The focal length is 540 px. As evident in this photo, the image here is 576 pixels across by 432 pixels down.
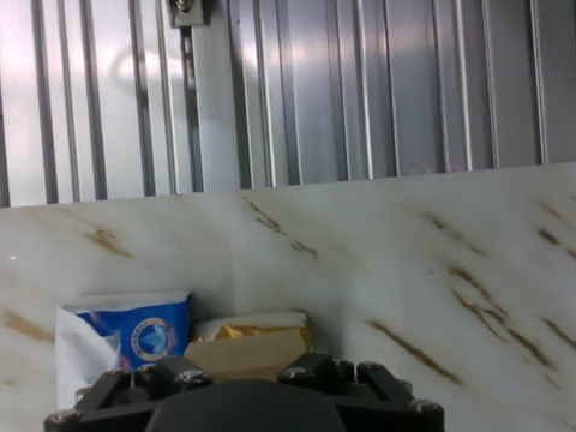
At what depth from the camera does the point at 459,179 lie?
1.459ft

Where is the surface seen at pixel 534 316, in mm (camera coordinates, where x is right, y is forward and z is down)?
(197, 450, 80)

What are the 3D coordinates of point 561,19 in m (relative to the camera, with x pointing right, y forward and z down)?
(0.218, 0.448, -0.157)

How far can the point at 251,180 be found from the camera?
0.44 meters

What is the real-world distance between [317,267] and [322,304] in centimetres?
3.0

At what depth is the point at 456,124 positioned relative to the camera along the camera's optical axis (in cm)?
44.6

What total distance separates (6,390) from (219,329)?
0.19 metres

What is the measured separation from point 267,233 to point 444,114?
0.564 ft

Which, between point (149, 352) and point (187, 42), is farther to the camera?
point (187, 42)

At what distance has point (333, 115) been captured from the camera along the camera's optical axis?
44.1 cm

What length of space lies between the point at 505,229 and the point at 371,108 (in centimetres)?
14.5

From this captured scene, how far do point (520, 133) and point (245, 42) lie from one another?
0.23m

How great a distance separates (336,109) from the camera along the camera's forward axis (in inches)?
17.37

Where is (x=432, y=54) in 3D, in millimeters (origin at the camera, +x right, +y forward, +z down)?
(116, 444, -130)

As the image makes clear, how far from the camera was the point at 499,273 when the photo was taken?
1.470ft

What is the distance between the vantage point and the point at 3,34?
1.402 ft

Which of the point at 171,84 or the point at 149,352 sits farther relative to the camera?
the point at 171,84

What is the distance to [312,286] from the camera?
44.1 centimetres

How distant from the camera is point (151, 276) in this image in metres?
0.43

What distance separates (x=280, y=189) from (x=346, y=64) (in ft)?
0.37
